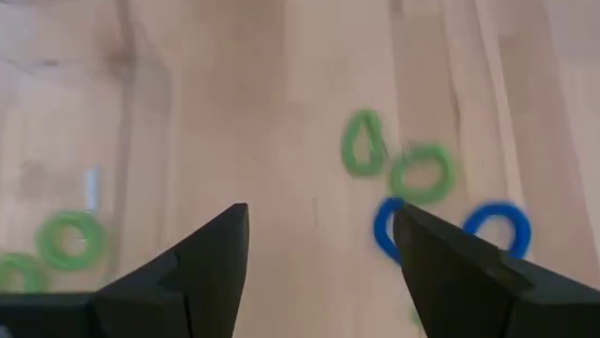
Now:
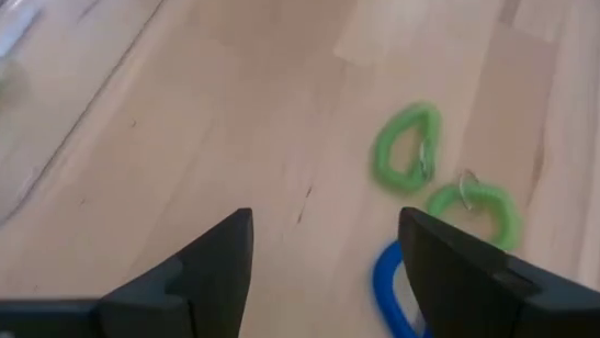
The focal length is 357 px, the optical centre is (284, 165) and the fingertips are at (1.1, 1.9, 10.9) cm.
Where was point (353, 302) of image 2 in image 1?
[361, 248]
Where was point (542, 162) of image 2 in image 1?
[459, 110]
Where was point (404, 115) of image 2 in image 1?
[353, 123]
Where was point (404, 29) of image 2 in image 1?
[326, 58]
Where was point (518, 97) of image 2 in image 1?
[426, 69]
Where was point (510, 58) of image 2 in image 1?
[410, 42]
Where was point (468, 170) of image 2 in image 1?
[410, 138]
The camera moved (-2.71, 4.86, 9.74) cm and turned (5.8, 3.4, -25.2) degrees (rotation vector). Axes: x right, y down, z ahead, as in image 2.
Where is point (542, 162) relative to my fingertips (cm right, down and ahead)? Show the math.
Match in image 1: (459, 110)
Lens distortion: small
Without the rotation = (459, 110) rotated by (-5.8, -3.4, 25.2) degrees = (433, 219)
Disparity in x = 433 - 542 = -109 px
Pixels from centre = 433 - 284 = 149 px
Depth = (focal length · move right - pixels from centre · move ahead) / disparity = (357 · (-2.71) - 149 · 9.74) / (-109) = (-967.47 - 1451.26) / (-109) = -2418.73 / (-109) = 22.2 cm
Right of the camera ≈ 16.3 cm
Down from the camera ≈ -0.2 cm
Offset = (right, down, depth) - fingertips = (16.3, -0.2, 22.2) - (1.1, 1.9, 10.9) = (15.2, -2.1, 11.3) cm
Between the fingers? no
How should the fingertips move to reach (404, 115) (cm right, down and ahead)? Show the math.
Match in image 1: (353, 123)
Lens distortion: small
Without the rotation = (353, 123) rotated by (-5.8, -3.4, 25.2) degrees = (335, 187)
Disparity in y = 187 - 115 = 72 px
Pixels from centre = 187 - 165 = 22 px
Depth = (focal length · move down - pixels from centre · move ahead) / disparity = (357 · 4.86 - 22 · 9.74) / 72 = (1735.02 - 214.28) / 72 = 1520.74 / 72 = 21.1 cm
Right of the camera = (x - centre x) · depth / focal length = (404 - 284) · 21.1 / 357 = 7.1 cm
Down from the camera = (y - centre y) · depth / focal length = (115 - 165) · 21.1 / 357 = -3.0 cm
Offset = (right, down, depth) - fingertips = (7.1, -3.0, 21.1) - (1.1, 1.9, 10.9) = (6.0, -4.9, 10.2) cm
Between the fingers? no
